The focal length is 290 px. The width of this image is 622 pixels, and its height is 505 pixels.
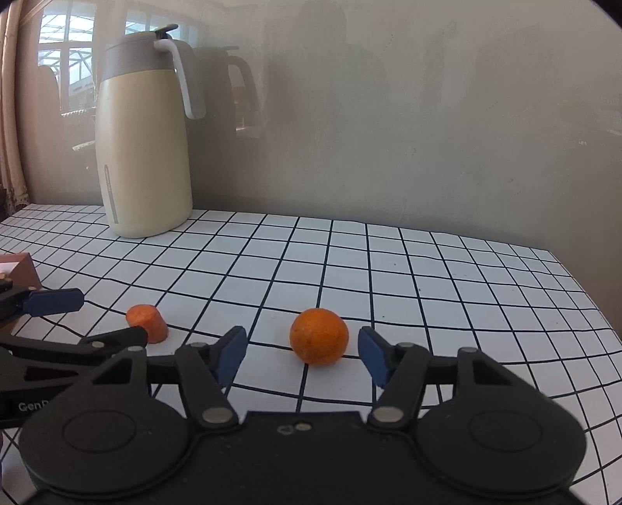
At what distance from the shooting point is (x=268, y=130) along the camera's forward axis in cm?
37.6

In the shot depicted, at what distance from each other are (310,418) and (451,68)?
42.4 centimetres

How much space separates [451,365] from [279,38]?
414 mm

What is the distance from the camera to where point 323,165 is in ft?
1.280

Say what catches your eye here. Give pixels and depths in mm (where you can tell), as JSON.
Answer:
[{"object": "carrot chunk", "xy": [148, 323]}, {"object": "jug", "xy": [144, 155], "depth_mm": 287}]

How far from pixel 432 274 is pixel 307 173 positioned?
0.727ft

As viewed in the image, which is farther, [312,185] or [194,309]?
[312,185]

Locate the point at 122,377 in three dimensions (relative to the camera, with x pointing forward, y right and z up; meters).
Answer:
(0.071, -0.055, -0.034)

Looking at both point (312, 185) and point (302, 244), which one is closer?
point (302, 244)

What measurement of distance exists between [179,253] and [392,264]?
9.31 inches

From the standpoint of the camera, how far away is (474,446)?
0.138ft

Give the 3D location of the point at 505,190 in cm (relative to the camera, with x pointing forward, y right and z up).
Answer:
(35.3, 30.3, 11.2)

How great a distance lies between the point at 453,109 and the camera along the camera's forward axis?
31.7 centimetres

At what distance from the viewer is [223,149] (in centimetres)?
39.8

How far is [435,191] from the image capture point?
1.244ft

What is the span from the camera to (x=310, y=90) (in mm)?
340

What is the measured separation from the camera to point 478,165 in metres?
0.346

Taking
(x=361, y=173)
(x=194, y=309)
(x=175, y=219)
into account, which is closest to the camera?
(x=194, y=309)
